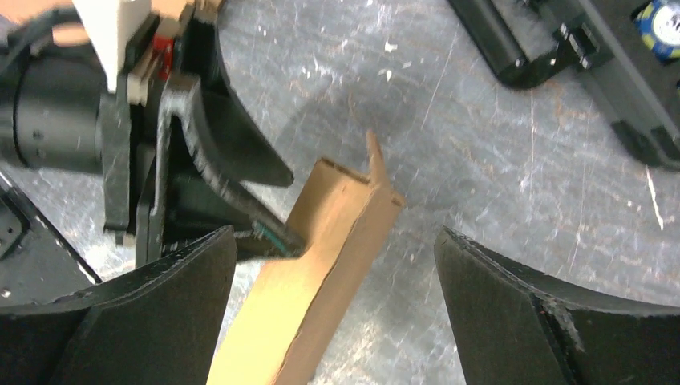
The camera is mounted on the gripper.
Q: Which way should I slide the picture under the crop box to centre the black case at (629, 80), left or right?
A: left
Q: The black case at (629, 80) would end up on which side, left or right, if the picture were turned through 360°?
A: right
